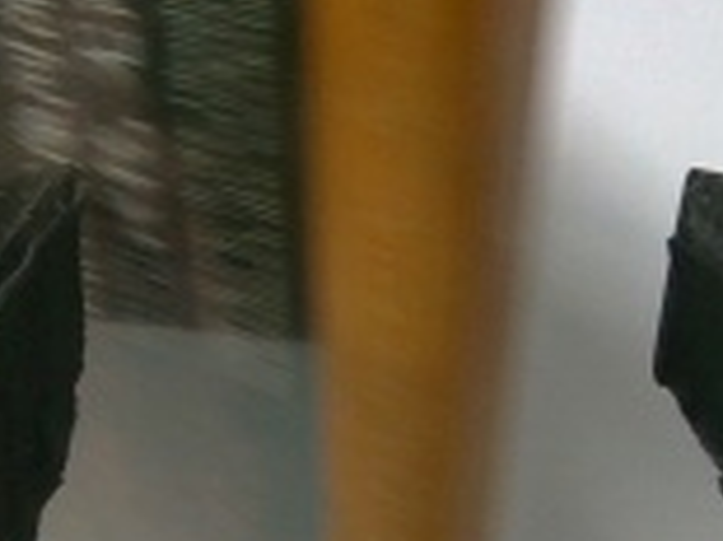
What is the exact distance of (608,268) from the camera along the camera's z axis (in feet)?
0.691

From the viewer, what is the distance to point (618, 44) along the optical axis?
246mm

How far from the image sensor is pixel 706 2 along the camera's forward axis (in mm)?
251

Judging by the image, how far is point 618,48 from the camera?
0.804ft

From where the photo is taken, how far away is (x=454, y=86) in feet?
0.210

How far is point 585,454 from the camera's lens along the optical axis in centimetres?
18.9

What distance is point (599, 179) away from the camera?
22.3cm

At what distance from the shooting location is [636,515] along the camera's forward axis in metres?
0.182

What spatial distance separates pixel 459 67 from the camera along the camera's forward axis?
0.063 m
